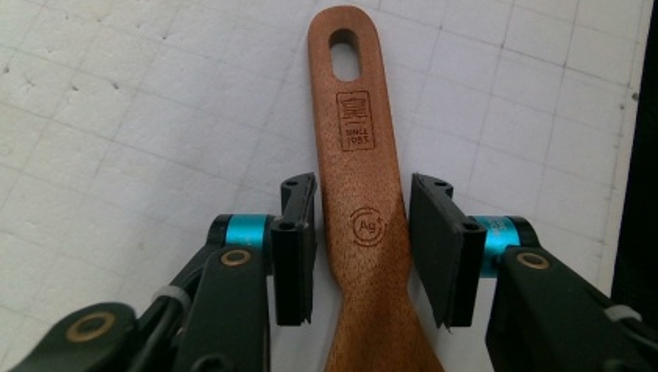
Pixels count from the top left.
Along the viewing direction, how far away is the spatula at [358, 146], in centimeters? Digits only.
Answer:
10.8
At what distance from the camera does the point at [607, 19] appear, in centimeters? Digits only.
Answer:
12.8
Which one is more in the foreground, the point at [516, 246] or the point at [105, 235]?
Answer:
point at [516, 246]
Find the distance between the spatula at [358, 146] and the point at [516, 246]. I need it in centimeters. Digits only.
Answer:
5.3
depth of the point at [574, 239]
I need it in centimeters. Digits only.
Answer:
11.1
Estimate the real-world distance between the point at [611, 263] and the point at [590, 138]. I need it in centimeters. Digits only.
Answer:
4.3
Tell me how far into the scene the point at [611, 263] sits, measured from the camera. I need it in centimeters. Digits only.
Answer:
11.0
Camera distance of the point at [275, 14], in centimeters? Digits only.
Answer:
12.6
